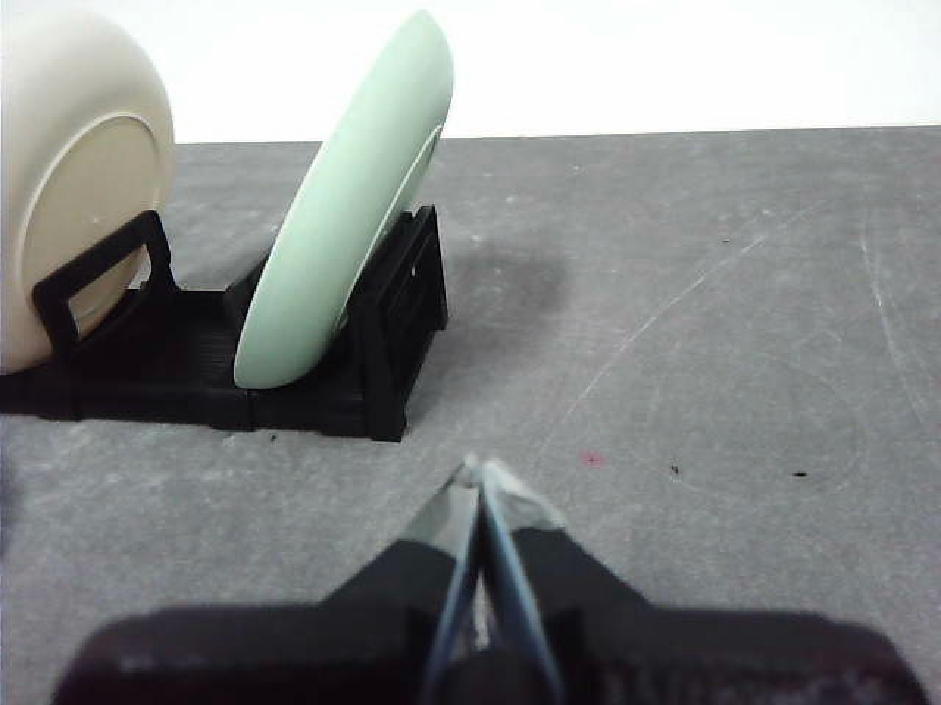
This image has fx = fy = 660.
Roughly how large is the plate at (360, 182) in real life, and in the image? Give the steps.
Physical span ~ 17.2 cm
Opposite edges: (244, 387), (444, 37)
Span in the image = sqrt((444 - 244)**2 + (387 - 37)**2) = 403 px
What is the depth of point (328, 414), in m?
0.33
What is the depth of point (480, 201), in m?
0.58
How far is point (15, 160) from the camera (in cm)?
27.7
